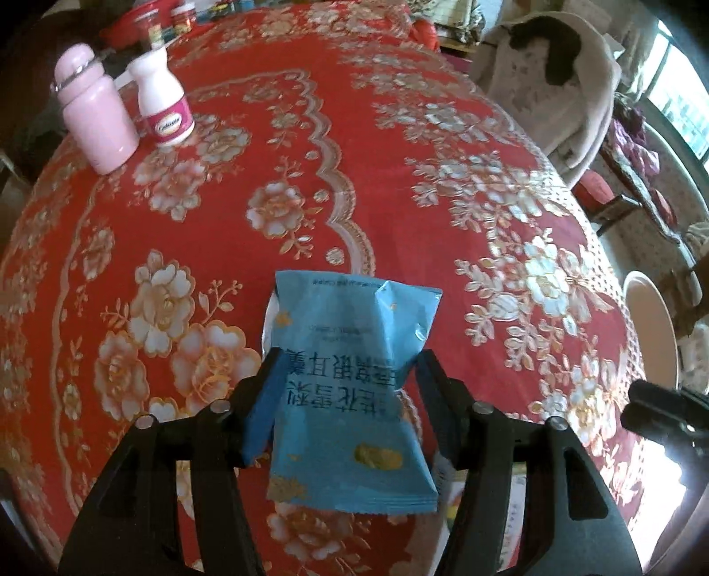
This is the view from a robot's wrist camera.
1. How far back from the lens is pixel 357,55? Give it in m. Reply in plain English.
Looking through the camera, pixel 357,55 is about 0.330 metres away.
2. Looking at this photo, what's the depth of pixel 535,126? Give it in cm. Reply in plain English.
The distance between the lens and pixel 535,126 is 54.1 centimetres.
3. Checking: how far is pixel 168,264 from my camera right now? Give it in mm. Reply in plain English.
Pixel 168,264 sits 156 millimetres from the camera.
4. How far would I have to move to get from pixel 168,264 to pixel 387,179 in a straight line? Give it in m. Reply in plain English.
The distance from pixel 168,264 to pixel 387,179 is 0.171 metres.
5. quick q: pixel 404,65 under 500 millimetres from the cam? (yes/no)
Yes.
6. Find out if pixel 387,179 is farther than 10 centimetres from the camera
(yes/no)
Yes.
